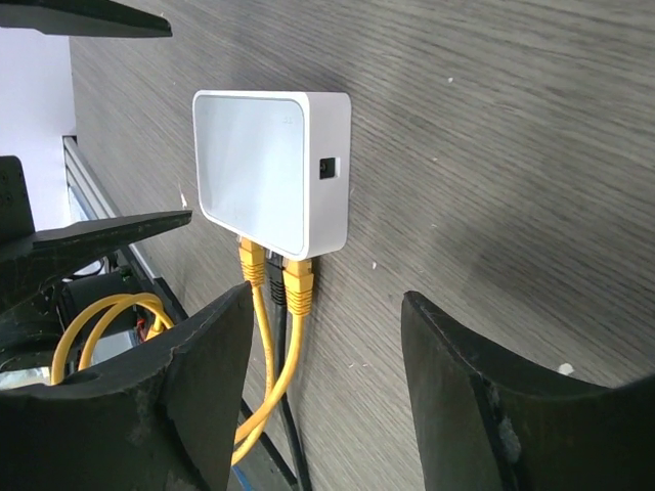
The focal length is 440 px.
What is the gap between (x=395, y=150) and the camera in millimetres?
165

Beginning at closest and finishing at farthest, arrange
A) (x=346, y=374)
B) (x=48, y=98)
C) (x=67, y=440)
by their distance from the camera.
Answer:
(x=67, y=440) < (x=346, y=374) < (x=48, y=98)

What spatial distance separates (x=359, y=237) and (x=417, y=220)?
0.033m

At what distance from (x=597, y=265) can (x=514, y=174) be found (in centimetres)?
3.4

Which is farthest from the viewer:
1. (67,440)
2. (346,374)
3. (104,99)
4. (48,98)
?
(48,98)

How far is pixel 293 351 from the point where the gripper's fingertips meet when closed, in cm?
8.6

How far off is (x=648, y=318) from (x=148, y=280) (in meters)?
0.409

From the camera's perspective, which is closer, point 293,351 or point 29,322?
point 293,351

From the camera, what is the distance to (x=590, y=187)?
0.379ft

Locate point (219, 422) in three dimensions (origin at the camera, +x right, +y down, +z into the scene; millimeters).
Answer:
(-26, 43, 108)

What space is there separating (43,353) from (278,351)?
0.237 metres

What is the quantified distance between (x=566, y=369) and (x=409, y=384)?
0.048 metres

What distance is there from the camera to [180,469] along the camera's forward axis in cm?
8.2

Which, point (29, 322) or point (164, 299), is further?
point (164, 299)

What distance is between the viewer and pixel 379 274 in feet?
0.605

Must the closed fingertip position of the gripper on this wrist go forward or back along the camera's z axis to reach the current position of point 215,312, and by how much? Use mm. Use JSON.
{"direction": "back", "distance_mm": 34}

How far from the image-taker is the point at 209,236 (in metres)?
0.308

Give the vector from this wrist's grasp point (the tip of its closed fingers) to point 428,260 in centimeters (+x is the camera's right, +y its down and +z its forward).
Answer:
(3.9, -1.2, 1.3)

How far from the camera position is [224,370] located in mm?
113

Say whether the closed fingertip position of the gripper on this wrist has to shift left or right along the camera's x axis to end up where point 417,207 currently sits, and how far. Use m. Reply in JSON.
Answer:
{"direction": "right", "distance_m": 0.035}

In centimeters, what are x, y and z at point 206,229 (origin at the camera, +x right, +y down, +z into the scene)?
(-8.5, -1.1, 31.0)

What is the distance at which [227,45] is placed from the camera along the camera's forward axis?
0.241 m

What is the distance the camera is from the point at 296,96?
0.168 m

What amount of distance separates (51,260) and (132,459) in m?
0.148

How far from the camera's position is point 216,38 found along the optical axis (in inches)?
9.80

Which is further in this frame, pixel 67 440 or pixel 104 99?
pixel 104 99

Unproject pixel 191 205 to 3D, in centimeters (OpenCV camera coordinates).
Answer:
(-9.8, -2.9, 32.1)
